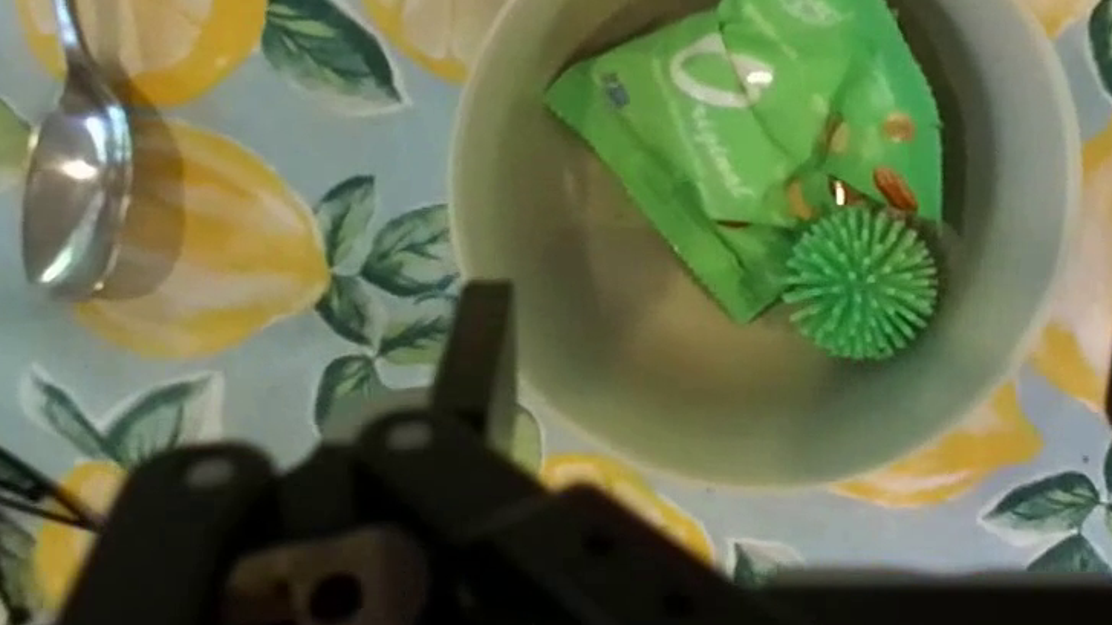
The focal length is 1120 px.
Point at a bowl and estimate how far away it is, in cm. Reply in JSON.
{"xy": [529, 223], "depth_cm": 29.4}
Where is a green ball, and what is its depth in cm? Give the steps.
Location: (860, 283)
Opposite edges: (801, 232), (920, 332)
Apparent size = sqrt((920 - 801)^2 + (332 - 232)^2) = 155 px
Real size ≈ 3.9 cm
Depth = focal length * real size / apparent size = 1120 * 3.9 / 155 = 28.2 cm
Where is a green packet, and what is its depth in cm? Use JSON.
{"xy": [759, 103], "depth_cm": 28.0}
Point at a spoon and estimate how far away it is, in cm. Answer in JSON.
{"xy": [74, 199], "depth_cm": 31.1}
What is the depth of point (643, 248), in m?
0.319
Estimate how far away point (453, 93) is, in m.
0.322
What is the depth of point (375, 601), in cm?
11.6
